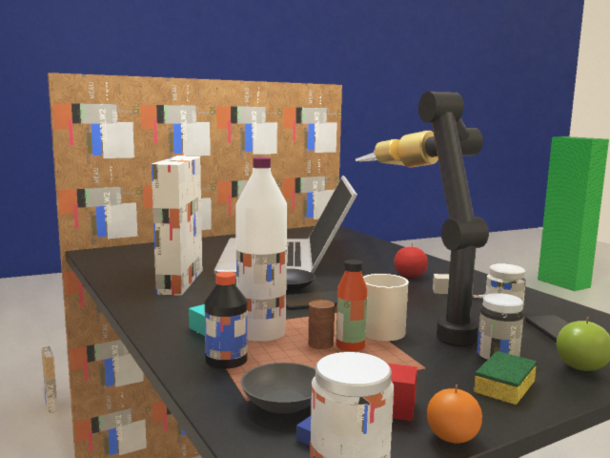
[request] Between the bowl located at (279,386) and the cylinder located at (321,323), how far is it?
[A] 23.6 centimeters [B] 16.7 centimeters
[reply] [B] 16.7 centimeters
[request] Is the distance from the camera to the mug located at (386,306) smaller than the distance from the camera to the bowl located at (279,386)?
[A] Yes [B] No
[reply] [B] No
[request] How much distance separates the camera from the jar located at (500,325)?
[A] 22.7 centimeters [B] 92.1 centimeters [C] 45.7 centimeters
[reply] [B] 92.1 centimeters
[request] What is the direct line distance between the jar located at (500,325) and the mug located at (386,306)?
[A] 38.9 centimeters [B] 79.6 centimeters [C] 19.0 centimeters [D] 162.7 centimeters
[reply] [C] 19.0 centimeters
